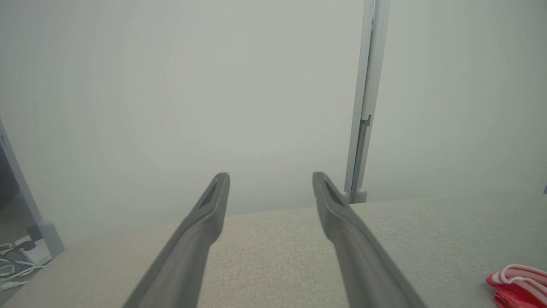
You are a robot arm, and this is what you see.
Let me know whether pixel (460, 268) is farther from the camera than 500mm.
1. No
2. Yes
1
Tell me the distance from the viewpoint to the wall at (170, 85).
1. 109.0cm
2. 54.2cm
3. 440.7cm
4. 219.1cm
2
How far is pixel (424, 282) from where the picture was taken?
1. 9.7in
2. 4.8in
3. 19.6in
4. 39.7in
1
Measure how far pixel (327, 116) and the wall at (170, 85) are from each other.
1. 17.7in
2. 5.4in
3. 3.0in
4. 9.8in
1
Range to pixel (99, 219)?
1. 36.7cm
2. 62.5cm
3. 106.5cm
2
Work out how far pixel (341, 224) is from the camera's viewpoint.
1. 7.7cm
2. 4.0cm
1
